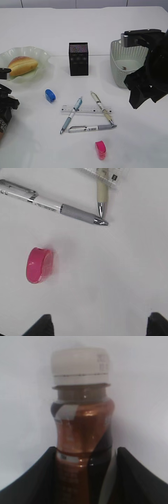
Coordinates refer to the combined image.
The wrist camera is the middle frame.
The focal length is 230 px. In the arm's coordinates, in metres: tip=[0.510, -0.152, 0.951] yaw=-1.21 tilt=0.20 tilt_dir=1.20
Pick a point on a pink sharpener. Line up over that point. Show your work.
Pink sharpener: at (40, 265)
Spot straight below the gripper: (116, 253)
Gap right in the picture: about -0.083 m
Gap up in the picture: about -0.008 m
Picture right, in the arm's axes = (cos(yaw), sin(yaw)) = (cos(-1.21), sin(-1.21)) = (0.353, -0.936)
Picture up, in the arm's axes = (-sin(yaw), cos(yaw)) = (0.936, 0.353)
Move = gap right * picture right + gap up * picture up = -0.083 * (0.353, -0.936) + (-0.008) * (0.936, 0.353) = (-0.037, 0.075) m
Target = tip + move = (0.510, -0.152) + (-0.037, 0.075) = (0.473, -0.077) m
Distance to move = sqrt((-0.037)^2 + 0.075^2) = 0.084 m
Lined up before moving (within 0.02 m)? 0.084 >= 0.02, so no
